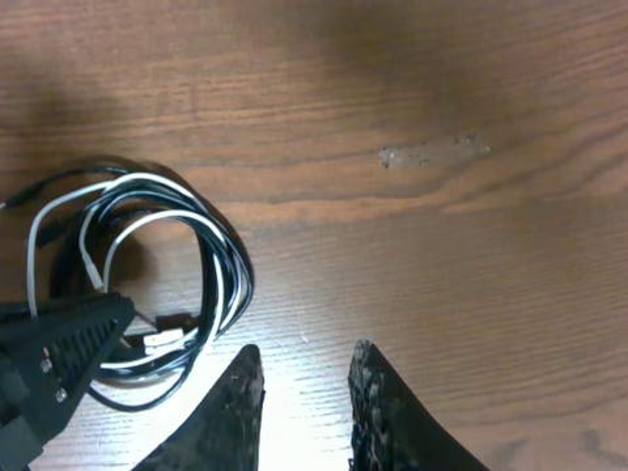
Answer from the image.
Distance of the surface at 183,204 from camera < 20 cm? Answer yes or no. No.
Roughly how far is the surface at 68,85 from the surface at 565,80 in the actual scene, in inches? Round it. 14 in.
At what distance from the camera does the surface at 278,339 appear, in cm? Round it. 31 cm.
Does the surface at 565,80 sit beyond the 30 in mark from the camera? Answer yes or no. No.
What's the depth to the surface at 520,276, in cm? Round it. 32 cm.
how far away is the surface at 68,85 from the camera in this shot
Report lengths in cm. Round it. 29 cm.
